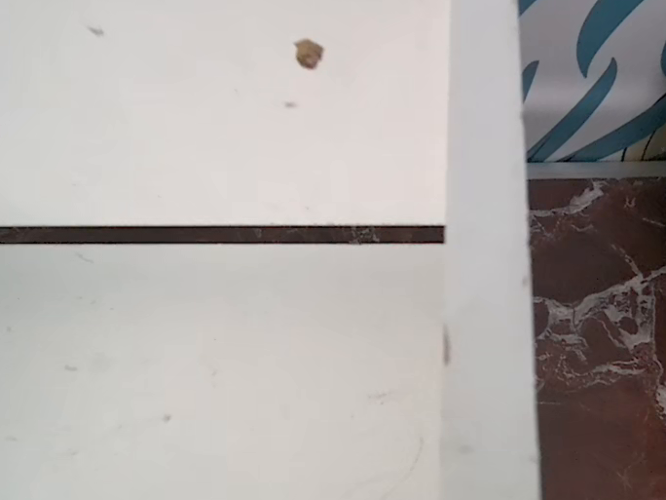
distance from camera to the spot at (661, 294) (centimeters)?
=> 44.9 cm.
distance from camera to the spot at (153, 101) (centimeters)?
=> 15.3 cm.
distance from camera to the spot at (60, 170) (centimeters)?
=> 17.7 cm.
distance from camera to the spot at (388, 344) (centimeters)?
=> 18.9 cm.
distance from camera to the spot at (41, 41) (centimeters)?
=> 14.6 cm.
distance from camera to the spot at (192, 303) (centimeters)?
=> 20.9 cm.
